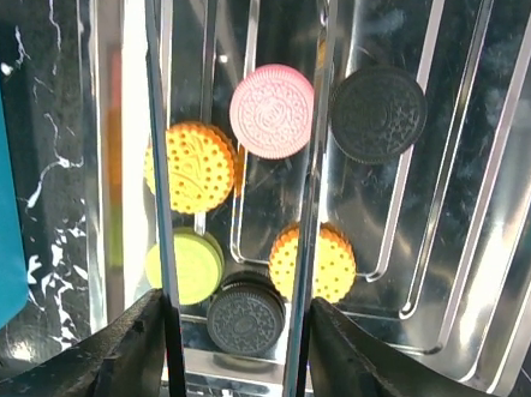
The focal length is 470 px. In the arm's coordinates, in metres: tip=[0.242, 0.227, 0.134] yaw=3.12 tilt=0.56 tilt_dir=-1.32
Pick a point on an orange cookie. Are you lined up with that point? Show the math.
Orange cookie: pixel (201, 154)
Spot straight below the gripper: (274, 209)
Error right in the image ≈ -0.038 m
Error up in the image ≈ 0.032 m
Image right, in the arm's axes = (cos(yaw), sin(yaw)) = (cos(3.12), sin(3.12)) = (-1.000, 0.022)
Image up, in the arm's axes = (-sin(yaw), cos(yaw)) = (-0.022, -1.000)
Move = error right × image right + error up × image up = -0.038 × (-1.000, 0.022) + 0.032 × (-0.022, -1.000) = (0.037, -0.033) m
Goal = tip + move = (0.242, 0.227) + (0.037, -0.033) = (0.279, 0.194) m
Length of the move = √(0.037² + (-0.033)²) = 0.050 m
Lined up (within 0.02 m)? 0.050 ≥ 0.02, so no
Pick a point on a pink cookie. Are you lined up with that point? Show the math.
Pink cookie: pixel (273, 102)
Spot straight below the gripper: (274, 209)
Error right in the image ≈ -0.001 m
Error up in the image ≈ 0.058 m
Image right, in the arm's axes = (cos(yaw), sin(yaw)) = (cos(3.12), sin(3.12)) = (-1.000, 0.022)
Image up, in the arm's axes = (-sin(yaw), cos(yaw)) = (-0.022, -1.000)
Move = error right × image right + error up × image up = -0.001 × (-1.000, 0.022) + 0.058 × (-0.022, -1.000) = (0.000, -0.058) m
Goal = tip + move = (0.242, 0.227) + (0.000, -0.058) = (0.242, 0.169) m
Length of the move = √(0.000² + (-0.058)²) = 0.058 m
Lined up (within 0.02 m)? 0.058 ≥ 0.02, so no
